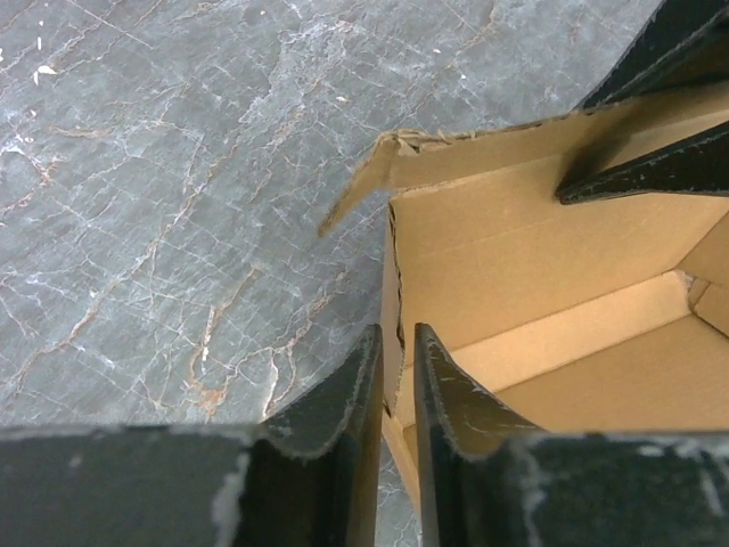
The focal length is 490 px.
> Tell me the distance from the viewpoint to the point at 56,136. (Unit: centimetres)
26.8cm
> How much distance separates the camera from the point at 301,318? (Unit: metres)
0.255m
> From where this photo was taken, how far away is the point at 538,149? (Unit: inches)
5.2in
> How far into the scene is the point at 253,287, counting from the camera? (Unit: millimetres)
256mm
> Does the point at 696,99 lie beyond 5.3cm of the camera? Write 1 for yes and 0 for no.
1
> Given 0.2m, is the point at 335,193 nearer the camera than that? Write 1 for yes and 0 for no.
0
